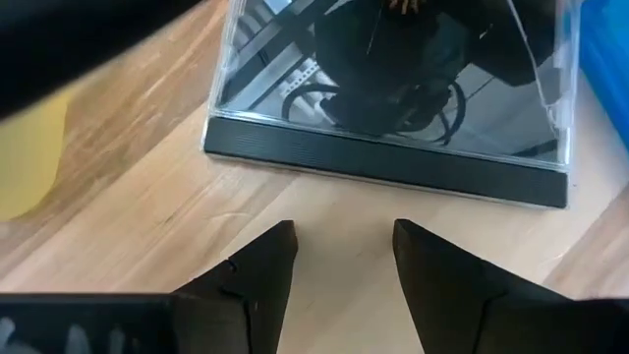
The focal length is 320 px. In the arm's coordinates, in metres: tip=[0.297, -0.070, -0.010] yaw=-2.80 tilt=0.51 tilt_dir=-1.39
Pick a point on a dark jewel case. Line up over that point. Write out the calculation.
Dark jewel case: at (394, 108)
Spot straight below the gripper: (345, 235)
Gap right in the image ≈ 0.018 m
Gap up in the image ≈ 0.045 m
Image right, in the arm's axes = (cos(yaw), sin(yaw)) = (cos(-2.80), sin(-2.80)) = (-0.942, -0.335)
Image up, in the arm's axes = (-sin(yaw), cos(yaw)) = (0.335, -0.942)
Move = gap right * image right + gap up * image up = 0.018 * (-0.942, -0.335) + 0.045 * (0.335, -0.942) = (-0.002, -0.048) m
Target = tip + move = (0.297, -0.070) + (-0.002, -0.048) = (0.295, -0.118) m
Length of the move = sqrt((-0.002)^2 + (-0.048)^2) = 0.048 m
Lined up before moving (within 0.02 m)? 0.048 >= 0.02, so no
